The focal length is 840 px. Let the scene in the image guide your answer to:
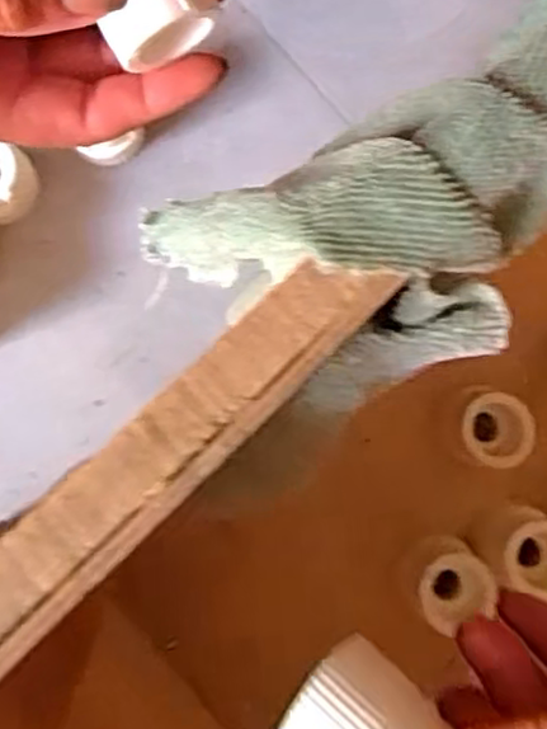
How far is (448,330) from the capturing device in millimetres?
219

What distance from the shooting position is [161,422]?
190 millimetres

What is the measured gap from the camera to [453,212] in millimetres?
190

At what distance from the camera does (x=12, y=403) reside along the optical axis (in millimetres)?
444

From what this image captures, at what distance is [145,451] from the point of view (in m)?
0.189

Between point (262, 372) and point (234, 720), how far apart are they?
12.25 inches

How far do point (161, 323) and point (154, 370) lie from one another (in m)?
0.024

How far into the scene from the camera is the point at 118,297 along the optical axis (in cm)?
44.7

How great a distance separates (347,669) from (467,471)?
0.245 meters

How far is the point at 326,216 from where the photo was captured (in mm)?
193

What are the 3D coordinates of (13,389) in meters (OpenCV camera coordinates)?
(-0.135, 0.010, 0.445)

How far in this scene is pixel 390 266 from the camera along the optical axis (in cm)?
19.1

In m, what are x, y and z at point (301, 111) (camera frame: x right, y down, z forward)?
(0.016, -0.142, 0.458)

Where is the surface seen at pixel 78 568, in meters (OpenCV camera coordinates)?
(-0.041, 0.040, 0.189)

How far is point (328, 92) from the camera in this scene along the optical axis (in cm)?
45.9

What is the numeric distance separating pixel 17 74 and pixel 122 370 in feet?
0.728
